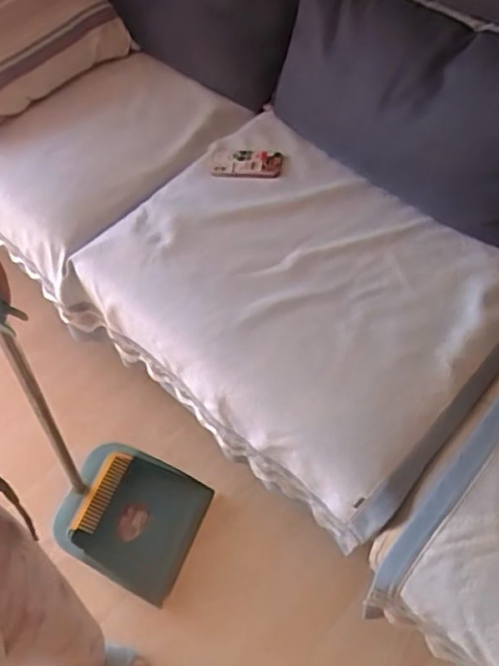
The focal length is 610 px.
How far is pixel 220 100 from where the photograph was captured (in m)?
1.411

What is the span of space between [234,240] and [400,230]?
1.049ft

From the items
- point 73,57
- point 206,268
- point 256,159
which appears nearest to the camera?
point 206,268

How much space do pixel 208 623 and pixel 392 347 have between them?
2.182 feet

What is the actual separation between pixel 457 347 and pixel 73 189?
0.894m

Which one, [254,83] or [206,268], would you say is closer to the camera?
[206,268]

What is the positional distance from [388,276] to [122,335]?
55.0cm

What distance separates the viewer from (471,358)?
1.048 metres

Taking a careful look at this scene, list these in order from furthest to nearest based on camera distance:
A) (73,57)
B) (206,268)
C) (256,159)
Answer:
1. (73,57)
2. (256,159)
3. (206,268)

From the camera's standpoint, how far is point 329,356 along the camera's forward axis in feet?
3.541

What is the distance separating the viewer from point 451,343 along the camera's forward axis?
1.059 metres

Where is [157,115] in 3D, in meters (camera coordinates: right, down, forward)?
(-0.215, -0.501, 1.420)

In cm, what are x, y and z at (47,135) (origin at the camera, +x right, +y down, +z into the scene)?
(-47.3, -45.9, 141.8)

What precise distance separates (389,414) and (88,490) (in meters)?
0.618

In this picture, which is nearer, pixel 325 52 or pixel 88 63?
pixel 325 52

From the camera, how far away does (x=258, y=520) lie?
131.9 centimetres

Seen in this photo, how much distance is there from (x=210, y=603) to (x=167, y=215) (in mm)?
793

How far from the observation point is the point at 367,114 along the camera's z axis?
3.990 feet

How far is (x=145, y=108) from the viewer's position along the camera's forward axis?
1.411 metres

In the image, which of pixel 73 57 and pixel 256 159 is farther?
pixel 73 57

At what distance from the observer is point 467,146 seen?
1.105 meters

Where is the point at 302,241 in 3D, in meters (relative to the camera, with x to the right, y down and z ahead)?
(0.099, -0.174, 1.186)

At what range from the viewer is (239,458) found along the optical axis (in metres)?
1.226
